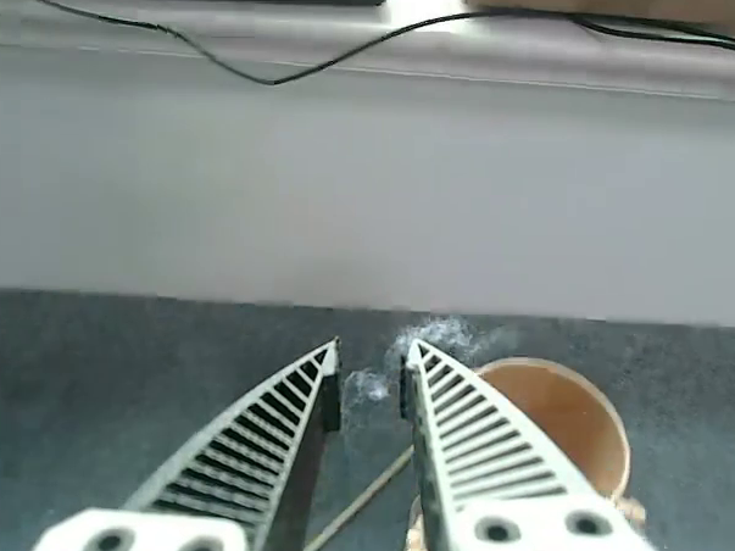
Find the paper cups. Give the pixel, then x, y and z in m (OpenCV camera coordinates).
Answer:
(563, 428), at (0.095, 0.074, 0.268)

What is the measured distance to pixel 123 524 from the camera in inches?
2.91

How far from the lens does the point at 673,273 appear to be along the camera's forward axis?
46.0cm

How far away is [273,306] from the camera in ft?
1.637

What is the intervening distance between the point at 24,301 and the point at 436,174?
1.223 feet

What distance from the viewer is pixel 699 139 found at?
36.5 centimetres

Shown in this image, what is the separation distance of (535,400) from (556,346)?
0.764ft

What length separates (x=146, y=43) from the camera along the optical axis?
0.983 feet

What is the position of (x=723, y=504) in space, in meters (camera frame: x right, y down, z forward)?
(0.257, 0.165, 0.395)

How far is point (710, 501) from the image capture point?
395mm

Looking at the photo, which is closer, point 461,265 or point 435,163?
point 435,163

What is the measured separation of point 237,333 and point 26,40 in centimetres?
26.0

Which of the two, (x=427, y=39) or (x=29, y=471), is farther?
(x=29, y=471)

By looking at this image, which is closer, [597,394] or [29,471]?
[597,394]

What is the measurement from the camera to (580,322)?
50.5 cm

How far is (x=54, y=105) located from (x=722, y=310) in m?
0.552

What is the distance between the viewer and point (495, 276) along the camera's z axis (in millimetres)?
466

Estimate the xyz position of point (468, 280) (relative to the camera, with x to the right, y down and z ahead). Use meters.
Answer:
(0.087, 0.005, 0.471)
